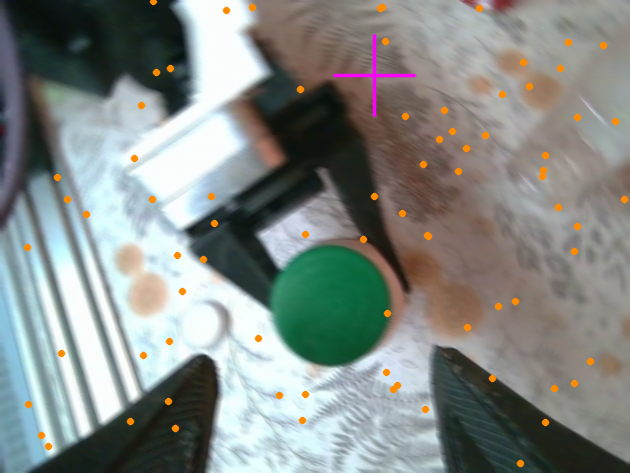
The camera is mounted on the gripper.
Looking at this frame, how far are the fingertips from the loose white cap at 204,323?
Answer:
about 249 mm
